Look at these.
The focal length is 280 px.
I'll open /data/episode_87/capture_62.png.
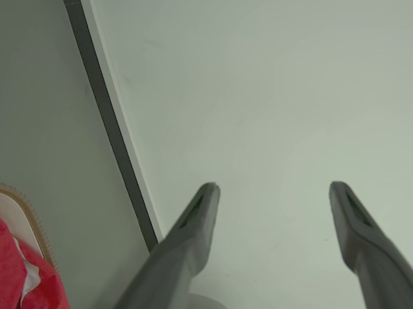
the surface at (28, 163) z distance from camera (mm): 603
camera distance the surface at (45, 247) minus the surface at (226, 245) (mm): -454
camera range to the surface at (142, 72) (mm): 731
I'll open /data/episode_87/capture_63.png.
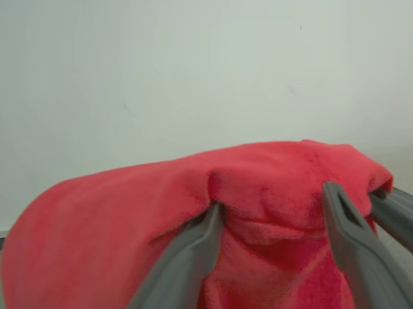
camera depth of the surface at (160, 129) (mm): 718
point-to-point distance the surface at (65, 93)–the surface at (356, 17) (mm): 734
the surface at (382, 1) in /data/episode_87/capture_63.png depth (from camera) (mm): 679
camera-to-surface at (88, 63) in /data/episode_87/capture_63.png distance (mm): 609
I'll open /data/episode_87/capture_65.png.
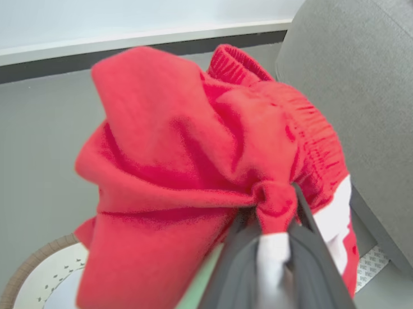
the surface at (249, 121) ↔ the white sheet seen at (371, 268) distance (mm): 533
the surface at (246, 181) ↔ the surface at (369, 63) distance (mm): 371
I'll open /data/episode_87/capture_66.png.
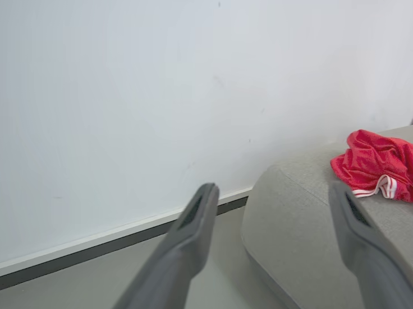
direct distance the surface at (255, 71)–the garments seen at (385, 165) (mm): 424
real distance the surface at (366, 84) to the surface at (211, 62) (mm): 717
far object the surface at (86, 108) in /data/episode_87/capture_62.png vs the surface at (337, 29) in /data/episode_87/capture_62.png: surface at (86, 108) in /data/episode_87/capture_62.png
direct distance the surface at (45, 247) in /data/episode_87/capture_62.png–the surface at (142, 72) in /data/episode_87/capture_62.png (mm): 456
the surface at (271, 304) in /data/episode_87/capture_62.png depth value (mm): 955
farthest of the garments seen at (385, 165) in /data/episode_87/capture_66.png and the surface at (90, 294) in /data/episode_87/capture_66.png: surface at (90, 294) in /data/episode_87/capture_66.png
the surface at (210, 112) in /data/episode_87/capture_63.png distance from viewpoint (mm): 730
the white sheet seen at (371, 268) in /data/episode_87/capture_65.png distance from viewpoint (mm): 462
